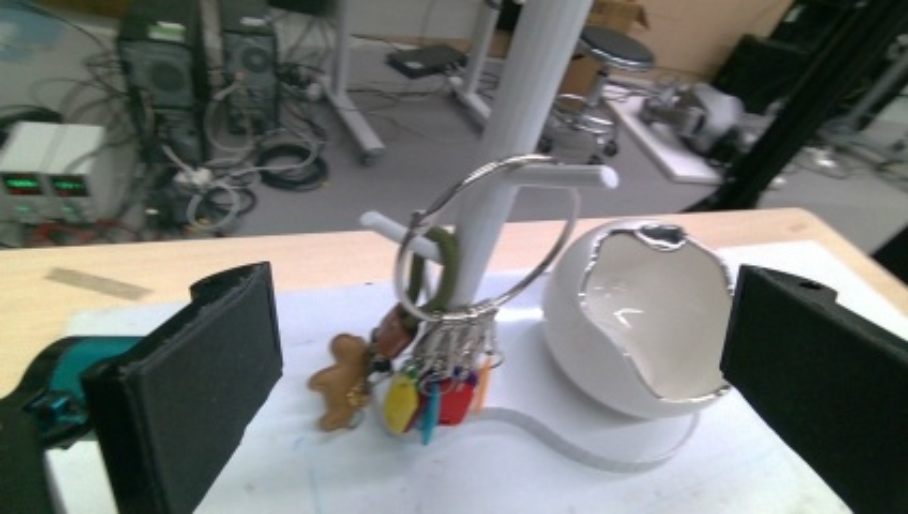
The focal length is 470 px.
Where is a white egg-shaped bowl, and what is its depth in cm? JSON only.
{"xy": [639, 288], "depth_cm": 35.5}
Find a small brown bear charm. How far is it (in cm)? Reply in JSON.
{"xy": [339, 380], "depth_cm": 27.6}
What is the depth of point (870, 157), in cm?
298.1
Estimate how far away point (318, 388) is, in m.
0.272
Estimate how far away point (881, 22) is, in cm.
103.9
